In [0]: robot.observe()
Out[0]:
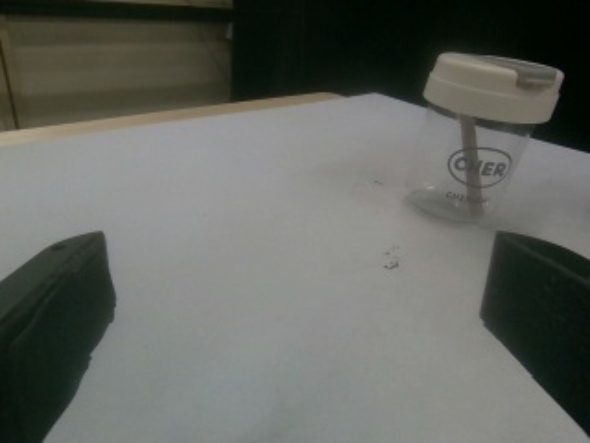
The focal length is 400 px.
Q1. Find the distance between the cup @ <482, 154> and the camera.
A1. 29.3 cm.

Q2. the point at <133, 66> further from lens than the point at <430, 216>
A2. Yes.

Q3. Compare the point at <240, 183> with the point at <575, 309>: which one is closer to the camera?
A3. The point at <575, 309>.

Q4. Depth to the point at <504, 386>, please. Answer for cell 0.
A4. 19.1 cm.

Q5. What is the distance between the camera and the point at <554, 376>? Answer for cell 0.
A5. 7.8 cm.

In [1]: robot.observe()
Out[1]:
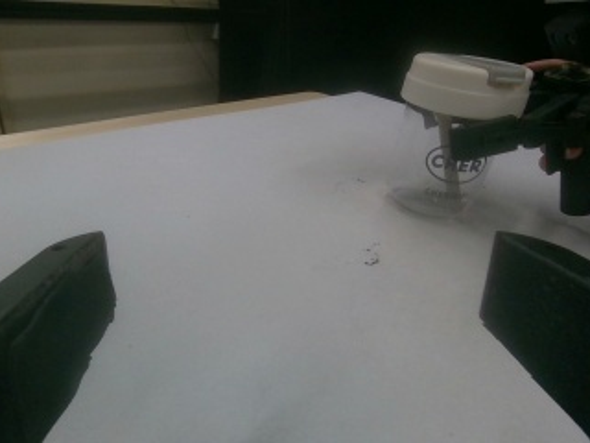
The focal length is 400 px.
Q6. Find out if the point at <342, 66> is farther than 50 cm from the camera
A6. Yes.

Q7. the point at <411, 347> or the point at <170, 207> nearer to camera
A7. The point at <411, 347>.

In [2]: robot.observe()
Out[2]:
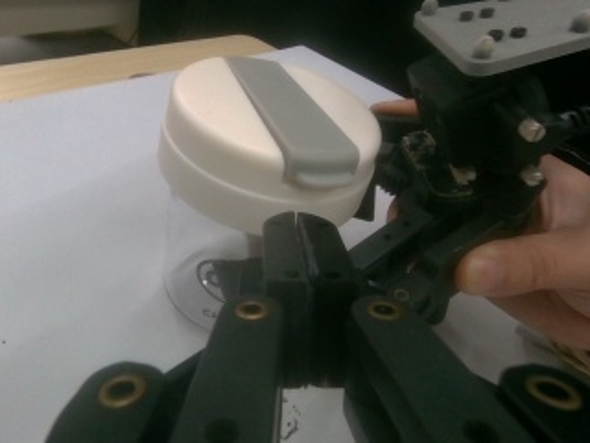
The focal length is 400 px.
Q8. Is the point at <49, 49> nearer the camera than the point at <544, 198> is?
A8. No.

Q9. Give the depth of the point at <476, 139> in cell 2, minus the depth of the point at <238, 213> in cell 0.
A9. -15.0 cm.

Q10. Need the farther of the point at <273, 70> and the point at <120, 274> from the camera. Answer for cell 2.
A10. The point at <120, 274>.

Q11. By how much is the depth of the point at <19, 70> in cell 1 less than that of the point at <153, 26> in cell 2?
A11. 30.7 cm.

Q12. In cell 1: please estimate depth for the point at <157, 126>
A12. 43.8 cm.

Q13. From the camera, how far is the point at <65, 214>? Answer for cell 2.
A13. 22.6 cm.

